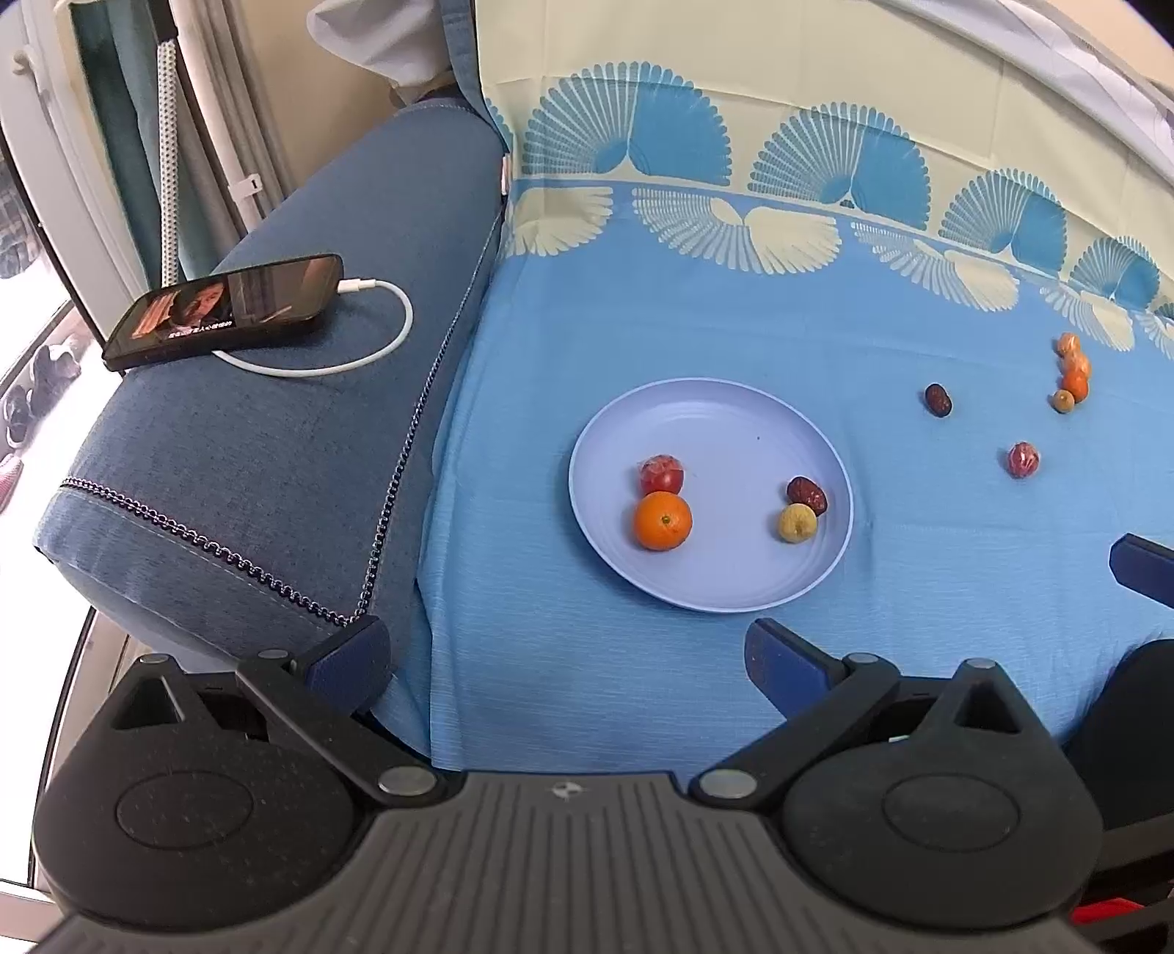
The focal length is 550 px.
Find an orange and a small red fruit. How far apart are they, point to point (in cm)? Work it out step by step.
Orange: at (662, 521), depth ≈ 34.3 cm
Small red fruit: at (662, 472), depth ≈ 36.7 cm
Offset in the image plane ≈ 3.2 cm
Depth offset = 36.7 - 34.3 = 2.4 cm
Total distance = √(offset in the image plane² + depth offset²) = √(3.2² + 2.4²) = 4.0 cm
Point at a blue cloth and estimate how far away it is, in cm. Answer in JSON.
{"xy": [560, 667], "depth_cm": 31.7}
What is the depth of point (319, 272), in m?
0.29
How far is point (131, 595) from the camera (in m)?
0.18
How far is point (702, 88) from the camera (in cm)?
53.4
